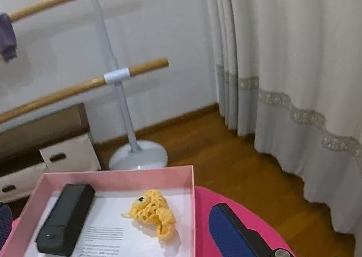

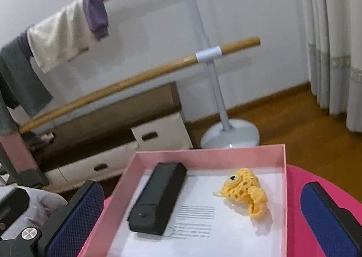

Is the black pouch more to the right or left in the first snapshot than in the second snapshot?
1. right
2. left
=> 2.
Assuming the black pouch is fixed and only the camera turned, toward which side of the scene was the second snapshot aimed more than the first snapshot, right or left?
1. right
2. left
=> 2.
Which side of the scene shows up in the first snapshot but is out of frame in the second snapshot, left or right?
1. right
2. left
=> 1.
